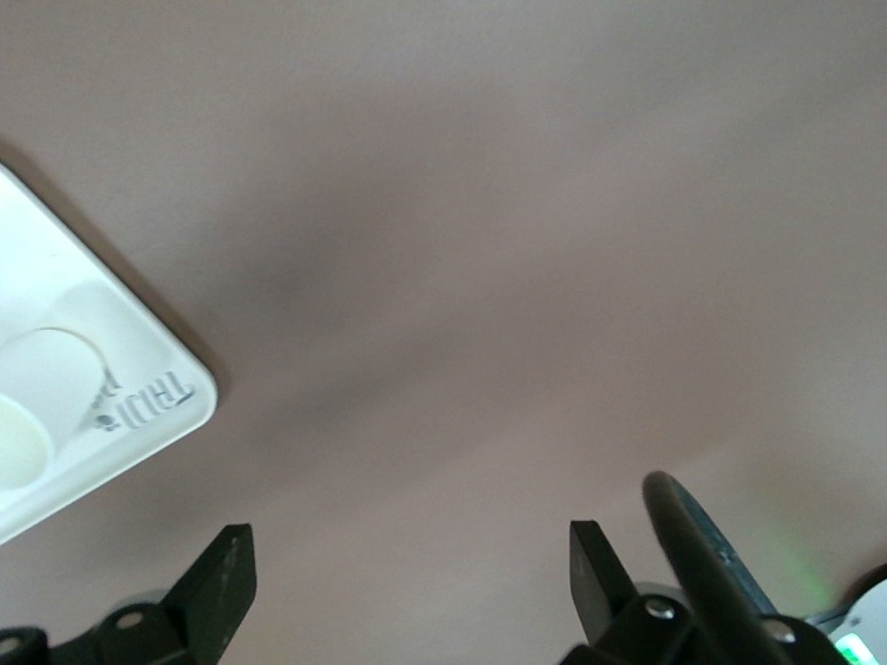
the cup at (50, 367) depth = 32.0 cm
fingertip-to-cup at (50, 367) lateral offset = left by 22.6 cm
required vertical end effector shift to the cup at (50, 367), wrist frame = up by 2.1 cm
